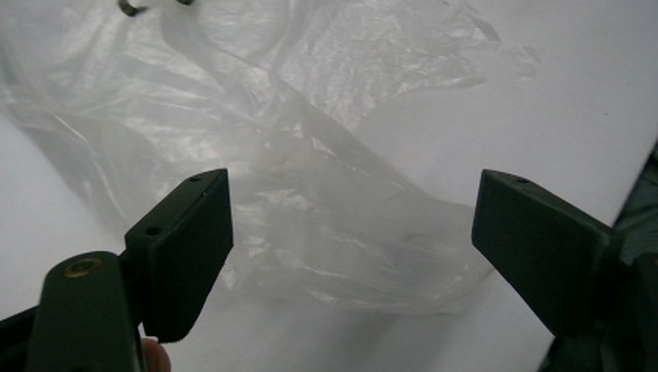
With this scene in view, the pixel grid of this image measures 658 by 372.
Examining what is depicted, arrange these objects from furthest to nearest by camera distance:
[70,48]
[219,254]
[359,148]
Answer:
[70,48], [359,148], [219,254]

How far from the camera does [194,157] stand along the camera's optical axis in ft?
0.564

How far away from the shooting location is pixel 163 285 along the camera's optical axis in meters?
0.067

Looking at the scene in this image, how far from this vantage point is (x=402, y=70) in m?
0.180

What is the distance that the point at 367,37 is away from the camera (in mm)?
189

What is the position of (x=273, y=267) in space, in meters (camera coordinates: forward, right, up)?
(0.149, -0.025, -0.036)

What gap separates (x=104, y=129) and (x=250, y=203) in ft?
0.318

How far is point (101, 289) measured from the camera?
58 mm

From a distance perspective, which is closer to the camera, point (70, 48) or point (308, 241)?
point (308, 241)

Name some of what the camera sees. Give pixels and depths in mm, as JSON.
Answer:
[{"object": "bag", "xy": [311, 155], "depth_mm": 166}]

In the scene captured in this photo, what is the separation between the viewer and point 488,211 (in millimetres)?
96

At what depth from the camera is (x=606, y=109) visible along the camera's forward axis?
0.163 metres

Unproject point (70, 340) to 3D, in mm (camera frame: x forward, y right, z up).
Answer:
(48, -37, -22)

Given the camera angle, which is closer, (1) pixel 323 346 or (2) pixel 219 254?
(2) pixel 219 254

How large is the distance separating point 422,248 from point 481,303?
0.103 ft

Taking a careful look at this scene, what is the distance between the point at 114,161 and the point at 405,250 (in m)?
0.155

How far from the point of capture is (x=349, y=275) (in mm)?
145

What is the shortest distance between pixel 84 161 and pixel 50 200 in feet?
0.082
